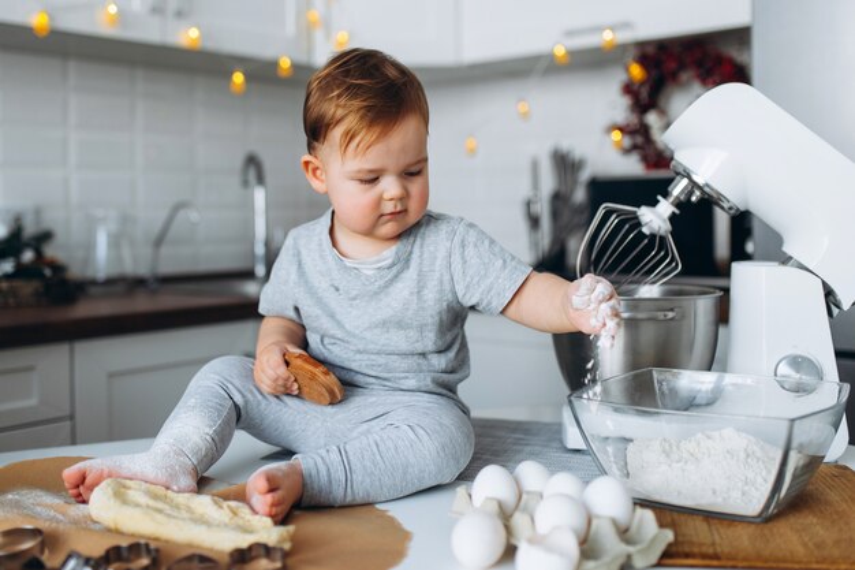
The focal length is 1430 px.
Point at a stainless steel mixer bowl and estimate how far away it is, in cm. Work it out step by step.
Location: (648, 335)
Edge pixels: (559, 365), (717, 310)
Size in the image = sqrt((717 - 559)**2 + (365 - 310)**2) = 167 px
Actual size ~ 19.0 cm
Distance = focal length * actual size / size in the image = 1430 * 19.0 / 167 = 162.7 cm
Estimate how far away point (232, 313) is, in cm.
290.1
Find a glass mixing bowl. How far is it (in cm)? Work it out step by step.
Location: (710, 436)
Edge pixels: (579, 428), (831, 442)
Size in the image = sqrt((831 - 579)**2 + (442 - 428)**2) = 252 px
Actual size ~ 24.1 cm
Distance = focal length * actual size / size in the image = 1430 * 24.1 / 252 = 136.8 cm
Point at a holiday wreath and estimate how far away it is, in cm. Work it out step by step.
Location: (656, 82)
Edge pixels: (619, 148), (708, 44)
Size in the image = sqrt((708 - 619)**2 + (148 - 44)**2) = 137 px
Actual size ~ 30.7 cm
Distance = focal length * actual size / size in the image = 1430 * 30.7 / 137 = 320.4 cm
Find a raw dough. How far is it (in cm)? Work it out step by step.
Location: (182, 517)
Edge pixels: (89, 500), (288, 536)
Size in the image = sqrt((288 - 89)**2 + (536 - 500)**2) = 202 px
Actual size ~ 18.6 cm
Distance = focal length * actual size / size in the image = 1430 * 18.6 / 202 = 131.7 cm
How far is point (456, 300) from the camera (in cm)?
172.8
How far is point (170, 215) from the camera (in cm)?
340.3
